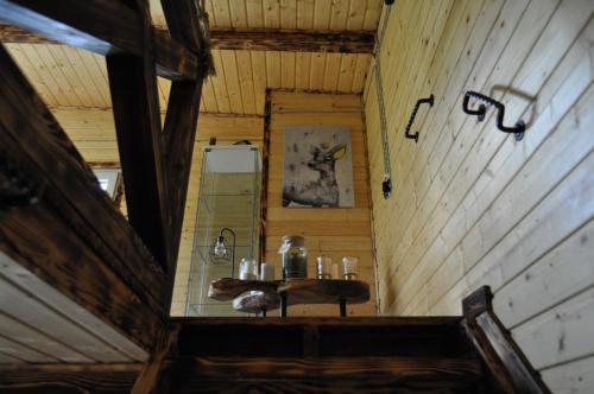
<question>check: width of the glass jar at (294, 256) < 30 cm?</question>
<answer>Yep</answer>
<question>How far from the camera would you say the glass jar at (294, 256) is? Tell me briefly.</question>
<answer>From the viewpoint of this photo, the glass jar at (294, 256) is 318.0 cm away.</answer>
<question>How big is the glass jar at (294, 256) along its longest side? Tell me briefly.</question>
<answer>In real life, the glass jar at (294, 256) is about 22.0 cm long.</answer>
